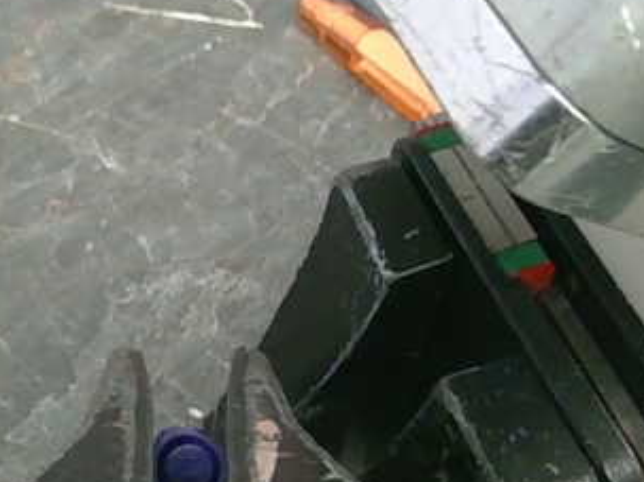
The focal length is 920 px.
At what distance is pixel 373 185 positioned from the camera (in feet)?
0.444

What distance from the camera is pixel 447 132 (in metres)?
0.142

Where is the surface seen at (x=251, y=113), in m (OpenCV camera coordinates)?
(-0.029, -0.052, 0.374)

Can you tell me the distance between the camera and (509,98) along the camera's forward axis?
0.267 ft

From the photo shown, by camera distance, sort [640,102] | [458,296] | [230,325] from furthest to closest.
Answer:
[230,325] → [458,296] → [640,102]

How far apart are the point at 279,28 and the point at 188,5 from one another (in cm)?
4.2

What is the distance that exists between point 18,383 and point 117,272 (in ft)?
0.176

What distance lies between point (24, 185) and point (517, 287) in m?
0.250

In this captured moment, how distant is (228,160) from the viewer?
14.09 inches

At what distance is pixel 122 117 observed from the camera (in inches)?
14.22

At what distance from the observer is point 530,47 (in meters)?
0.081

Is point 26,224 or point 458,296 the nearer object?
point 458,296

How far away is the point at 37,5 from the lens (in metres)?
0.389

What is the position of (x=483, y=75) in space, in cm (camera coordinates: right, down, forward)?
(1.4, -1.5, 8.3)

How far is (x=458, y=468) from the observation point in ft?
0.393

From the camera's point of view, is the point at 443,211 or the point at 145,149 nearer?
the point at 443,211

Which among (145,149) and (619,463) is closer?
(619,463)

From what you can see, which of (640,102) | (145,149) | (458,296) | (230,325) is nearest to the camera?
(640,102)

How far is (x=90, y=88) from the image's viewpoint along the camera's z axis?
36.7 centimetres

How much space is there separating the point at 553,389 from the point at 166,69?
0.958 ft

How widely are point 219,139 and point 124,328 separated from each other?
0.093 meters

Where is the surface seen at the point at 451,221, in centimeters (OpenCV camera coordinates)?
(1.8, -0.3, 13.2)
